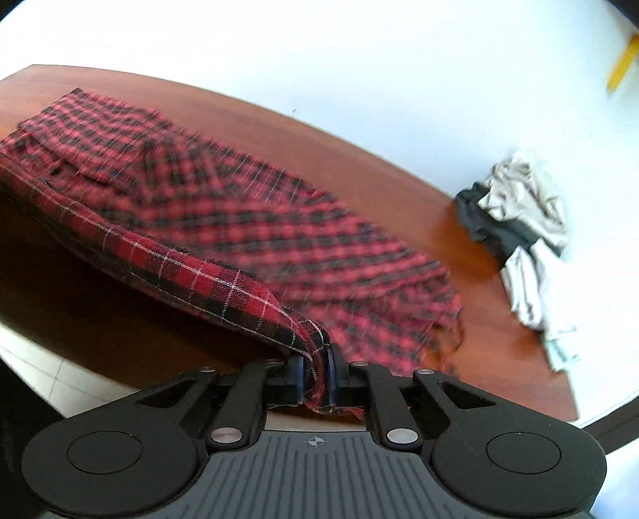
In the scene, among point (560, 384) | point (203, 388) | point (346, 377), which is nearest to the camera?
point (203, 388)

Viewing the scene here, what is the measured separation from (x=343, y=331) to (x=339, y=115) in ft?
1.95

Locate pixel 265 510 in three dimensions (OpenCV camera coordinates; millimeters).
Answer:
(-9, 38, 37)

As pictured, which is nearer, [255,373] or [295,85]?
[255,373]

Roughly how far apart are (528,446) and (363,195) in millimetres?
572

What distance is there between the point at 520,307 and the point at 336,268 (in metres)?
0.49

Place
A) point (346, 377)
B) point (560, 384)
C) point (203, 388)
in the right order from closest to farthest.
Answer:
point (203, 388)
point (346, 377)
point (560, 384)

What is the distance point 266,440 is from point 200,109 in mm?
684

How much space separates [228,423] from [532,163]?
92.0cm

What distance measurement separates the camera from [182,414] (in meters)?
0.06

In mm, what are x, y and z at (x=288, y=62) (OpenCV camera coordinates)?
(-73, -523, 575)

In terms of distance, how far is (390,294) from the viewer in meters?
0.40

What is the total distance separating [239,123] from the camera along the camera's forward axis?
570mm

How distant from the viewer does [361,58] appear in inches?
22.23

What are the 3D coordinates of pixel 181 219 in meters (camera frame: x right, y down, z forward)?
(-0.161, -0.071, 0.321)

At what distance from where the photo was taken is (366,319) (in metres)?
0.36

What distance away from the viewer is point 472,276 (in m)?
0.58

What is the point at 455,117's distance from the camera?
652 mm

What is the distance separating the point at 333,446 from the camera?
0.06 metres

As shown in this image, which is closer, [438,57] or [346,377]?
[346,377]

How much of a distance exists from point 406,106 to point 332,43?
0.25 metres

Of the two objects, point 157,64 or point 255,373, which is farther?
point 157,64

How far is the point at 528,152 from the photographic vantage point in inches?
25.96
